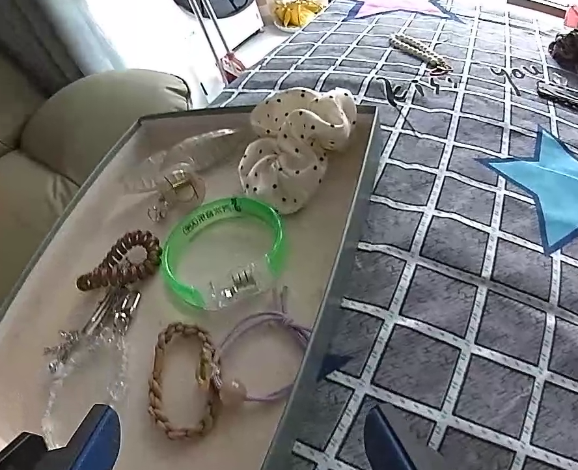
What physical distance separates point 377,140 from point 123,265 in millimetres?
188

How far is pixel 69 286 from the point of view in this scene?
0.256m

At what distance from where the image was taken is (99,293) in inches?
9.59

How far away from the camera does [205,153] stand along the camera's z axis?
29.2cm

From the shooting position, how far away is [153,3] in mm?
1023

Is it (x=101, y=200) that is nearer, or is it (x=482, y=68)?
(x=101, y=200)

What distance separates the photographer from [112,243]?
27.5 centimetres

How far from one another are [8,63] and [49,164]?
538mm

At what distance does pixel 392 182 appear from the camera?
0.262 metres

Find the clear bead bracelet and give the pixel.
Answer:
[86, 378]

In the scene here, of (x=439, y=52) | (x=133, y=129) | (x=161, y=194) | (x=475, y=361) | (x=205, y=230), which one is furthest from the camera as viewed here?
(x=439, y=52)

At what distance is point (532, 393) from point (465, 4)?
555 millimetres

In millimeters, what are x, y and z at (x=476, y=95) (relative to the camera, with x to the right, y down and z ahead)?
(166, -128, 312)

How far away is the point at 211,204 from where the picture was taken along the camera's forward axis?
0.845 ft

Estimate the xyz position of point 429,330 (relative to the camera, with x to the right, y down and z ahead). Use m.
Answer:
(0.072, 0.045, 0.189)

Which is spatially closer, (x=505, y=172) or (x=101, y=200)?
(x=505, y=172)

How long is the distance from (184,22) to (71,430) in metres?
1.654

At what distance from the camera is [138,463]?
0.166m
